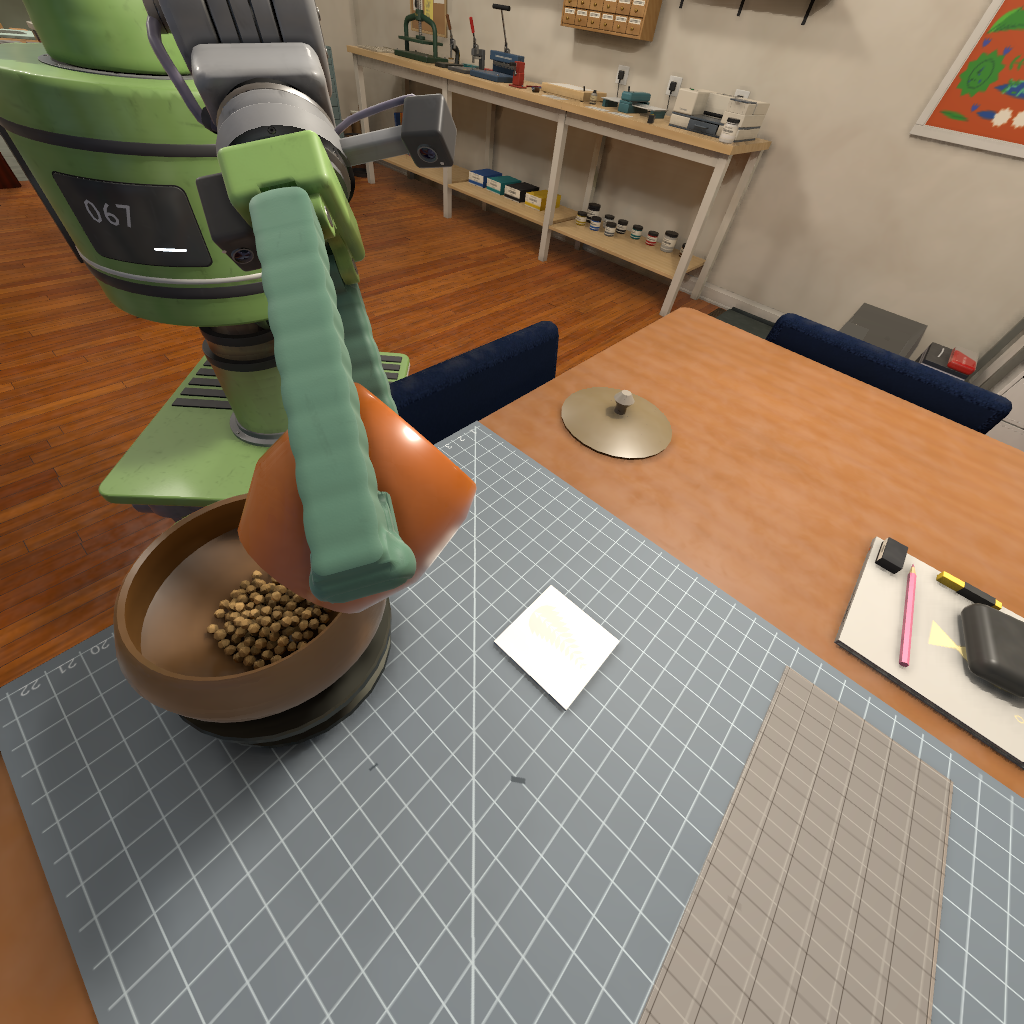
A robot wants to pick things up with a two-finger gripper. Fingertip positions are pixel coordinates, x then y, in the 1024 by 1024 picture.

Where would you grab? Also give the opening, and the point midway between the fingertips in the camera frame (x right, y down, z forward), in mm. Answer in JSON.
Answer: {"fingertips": [[870, 546], [907, 567]], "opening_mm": 47, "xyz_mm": [508, 60, 562]}

